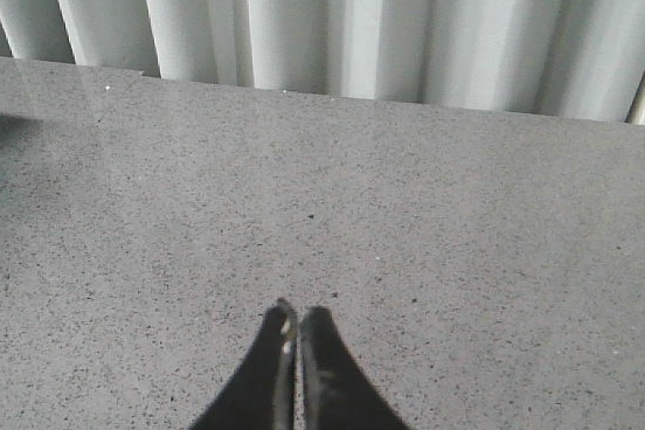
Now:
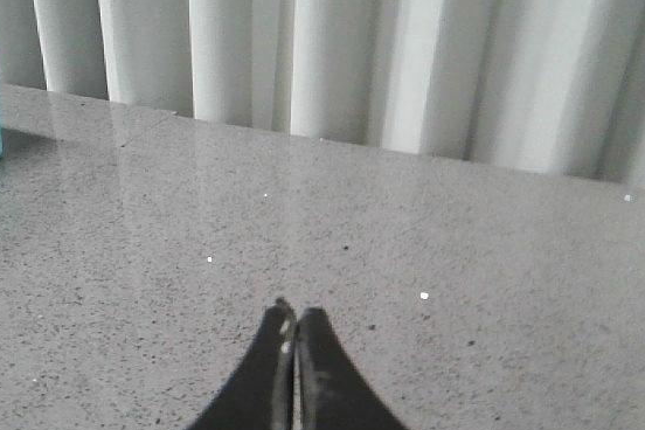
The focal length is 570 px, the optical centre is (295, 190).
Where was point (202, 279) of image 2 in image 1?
[191, 263]
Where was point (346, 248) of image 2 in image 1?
[312, 216]
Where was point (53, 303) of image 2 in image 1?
[69, 301]
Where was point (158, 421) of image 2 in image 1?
[172, 398]
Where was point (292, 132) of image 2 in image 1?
[256, 85]
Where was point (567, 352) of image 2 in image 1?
[490, 300]
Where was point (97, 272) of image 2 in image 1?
[101, 266]
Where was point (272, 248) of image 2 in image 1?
[248, 223]
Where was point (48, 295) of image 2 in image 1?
[64, 293]
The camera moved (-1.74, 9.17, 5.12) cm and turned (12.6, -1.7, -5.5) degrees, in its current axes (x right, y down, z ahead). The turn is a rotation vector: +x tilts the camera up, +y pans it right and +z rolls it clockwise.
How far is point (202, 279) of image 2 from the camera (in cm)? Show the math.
Match in image 1: (191, 263)
Lens distortion: small
Without the rotation = (191, 263) rotated by (-12.6, 1.7, 5.5) degrees = (190, 385)
Shift in y = 385 - 279 = 106 px
Pixels from centre = 385 - 190 = 195 px
Depth = (focal length * move down - pixels from centre * move ahead) / shift = (570 * 9.17 - 195 * 5.12) / 106 = (5226.9 - 998.4) / 106 = 4228.5 / 106 = 39.9 cm
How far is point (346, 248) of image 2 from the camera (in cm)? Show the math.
Match in image 1: (312, 216)
Lens distortion: small
Without the rotation = (312, 216) rotated by (-12.6, 1.7, 5.5) degrees = (321, 347)
Shift in y = 347 - 248 = 99 px
Pixels from centre = 347 - 190 = 157 px
Depth = (focal length * move down - pixels from centre * move ahead) / shift = (570 * 9.17 - 157 * 5.12) / 99 = (5226.9 - 803.84) / 99 = 4423.06 / 99 = 44.7 cm
